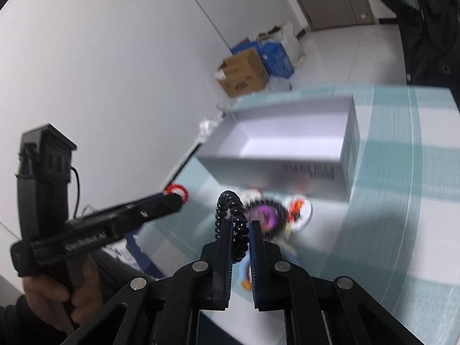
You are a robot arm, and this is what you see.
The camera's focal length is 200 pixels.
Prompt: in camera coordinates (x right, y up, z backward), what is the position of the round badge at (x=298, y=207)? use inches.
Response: (2.3, -1.3, -7.7)

